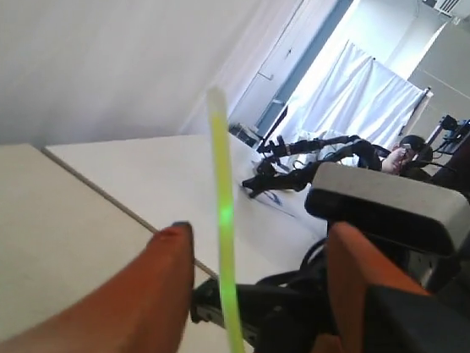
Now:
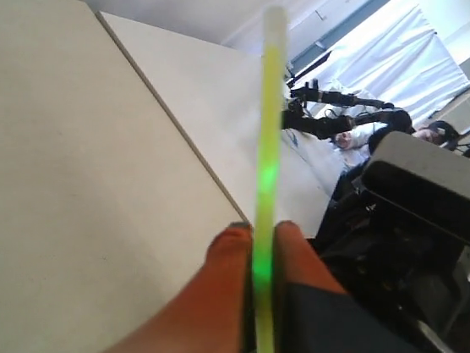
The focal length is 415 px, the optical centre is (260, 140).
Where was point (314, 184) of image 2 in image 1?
[309, 237]
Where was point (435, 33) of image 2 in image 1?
[374, 59]
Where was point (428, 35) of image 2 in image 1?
[368, 62]
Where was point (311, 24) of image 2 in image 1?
[261, 86]
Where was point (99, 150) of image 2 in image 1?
[72, 282]
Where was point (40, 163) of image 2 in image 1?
[12, 317]
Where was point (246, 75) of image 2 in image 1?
[211, 155]
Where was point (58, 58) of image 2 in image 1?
[13, 205]
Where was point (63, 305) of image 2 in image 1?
out of view
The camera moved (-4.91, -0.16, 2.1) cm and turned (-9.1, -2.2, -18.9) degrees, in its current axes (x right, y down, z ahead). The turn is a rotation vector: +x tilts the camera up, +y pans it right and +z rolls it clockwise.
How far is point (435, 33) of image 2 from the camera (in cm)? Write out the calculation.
Match in image 1: (374, 59)
Lens distortion: small
Without the rotation = (374, 59) rotated by (9.1, 2.2, 18.9) degrees = (428, 35)
Disparity in x = 428 − 435 = -7 px, too small to triangulate
Estimated depth ≈ 347.2 cm
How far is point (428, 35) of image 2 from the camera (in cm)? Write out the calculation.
Match in image 1: (368, 62)
Lens distortion: small
Without the rotation = (368, 62) rotated by (9.1, 2.2, 18.9) degrees = (421, 36)
Disparity in x = 421 − 428 = -7 px, too small to triangulate
Estimated depth ≈ 347.4 cm
